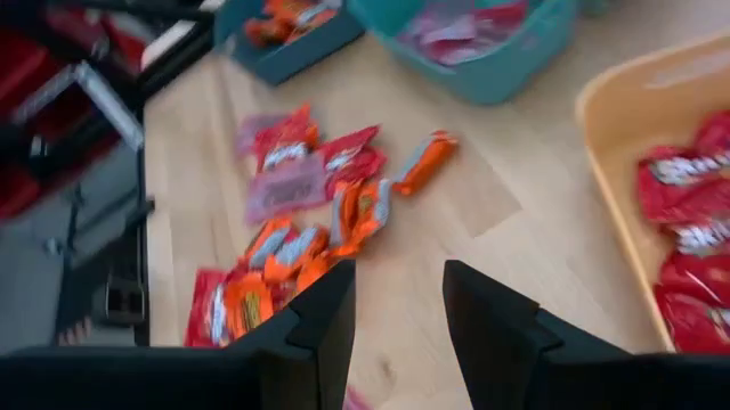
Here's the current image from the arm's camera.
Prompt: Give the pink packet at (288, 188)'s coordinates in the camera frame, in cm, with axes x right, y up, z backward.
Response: (-9.1, 2.2, -41.9)

